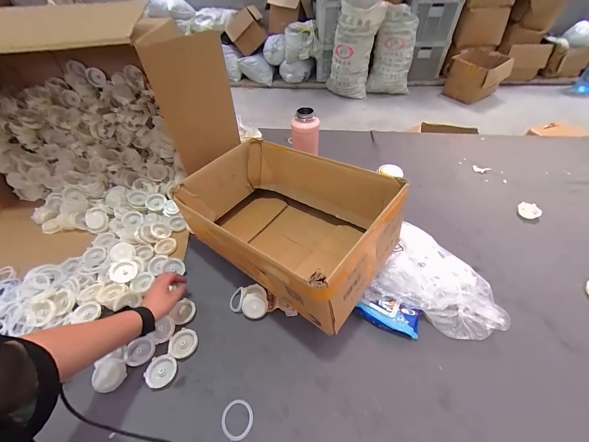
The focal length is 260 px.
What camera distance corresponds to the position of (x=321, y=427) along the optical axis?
47.1 centimetres

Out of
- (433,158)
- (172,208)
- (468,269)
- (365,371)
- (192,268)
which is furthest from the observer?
(433,158)

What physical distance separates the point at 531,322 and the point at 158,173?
111.9 centimetres

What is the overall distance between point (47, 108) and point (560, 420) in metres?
1.55

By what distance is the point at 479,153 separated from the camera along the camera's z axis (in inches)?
41.03

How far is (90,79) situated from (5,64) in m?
0.25

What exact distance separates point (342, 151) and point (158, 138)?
78.1cm

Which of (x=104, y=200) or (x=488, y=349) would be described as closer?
(x=488, y=349)

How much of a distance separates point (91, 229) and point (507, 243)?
123.5 centimetres

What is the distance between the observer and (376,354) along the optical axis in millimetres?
552

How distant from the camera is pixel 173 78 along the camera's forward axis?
3.542 feet

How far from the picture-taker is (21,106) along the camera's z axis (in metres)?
0.87

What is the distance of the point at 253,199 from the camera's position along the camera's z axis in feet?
2.83

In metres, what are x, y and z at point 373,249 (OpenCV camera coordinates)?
(0.153, 0.055, 0.503)

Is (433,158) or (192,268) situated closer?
(192,268)

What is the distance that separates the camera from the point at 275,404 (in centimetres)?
49.7

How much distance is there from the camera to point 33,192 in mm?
889

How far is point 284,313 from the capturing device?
2.013 ft

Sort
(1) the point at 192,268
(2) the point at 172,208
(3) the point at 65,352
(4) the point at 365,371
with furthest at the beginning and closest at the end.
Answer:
1. (2) the point at 172,208
2. (1) the point at 192,268
3. (4) the point at 365,371
4. (3) the point at 65,352

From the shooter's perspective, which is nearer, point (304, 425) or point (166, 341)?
point (304, 425)

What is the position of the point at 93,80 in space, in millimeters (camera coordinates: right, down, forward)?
(-708, -494, 910)

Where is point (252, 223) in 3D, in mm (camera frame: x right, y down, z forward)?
(-133, 8, 809)

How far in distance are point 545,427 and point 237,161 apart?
0.90m
